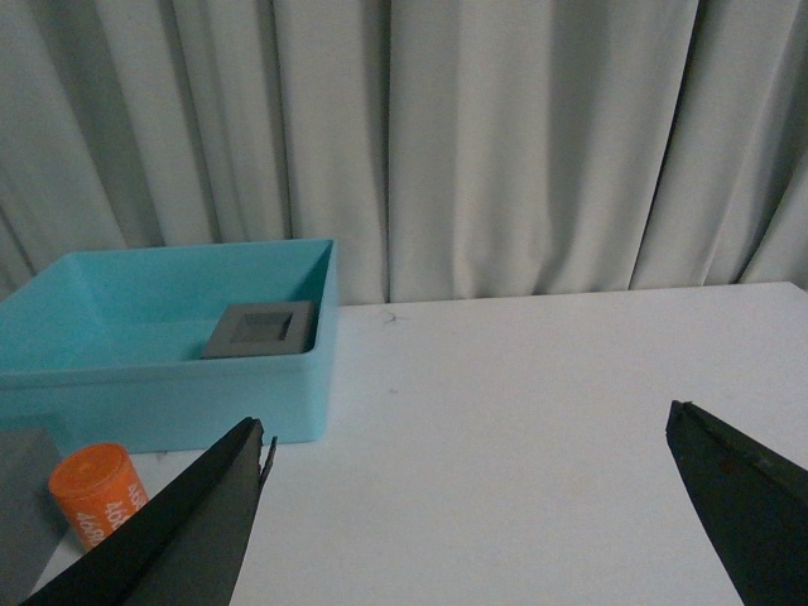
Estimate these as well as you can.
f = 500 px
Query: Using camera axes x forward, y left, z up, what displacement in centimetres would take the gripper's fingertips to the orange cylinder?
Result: (21.5, 20.3, -9.0)
